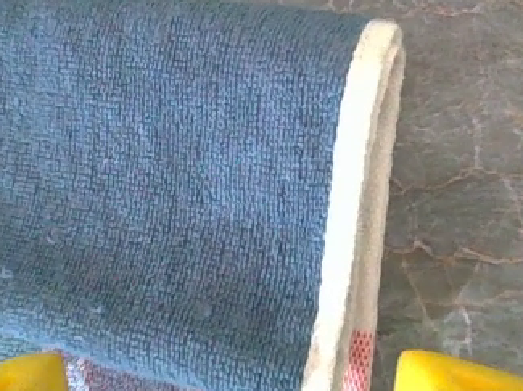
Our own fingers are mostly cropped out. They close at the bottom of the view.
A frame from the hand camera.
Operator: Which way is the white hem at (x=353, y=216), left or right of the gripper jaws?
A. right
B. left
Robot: A
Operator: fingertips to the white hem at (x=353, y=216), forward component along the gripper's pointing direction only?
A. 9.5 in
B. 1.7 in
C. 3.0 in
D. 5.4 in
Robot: B
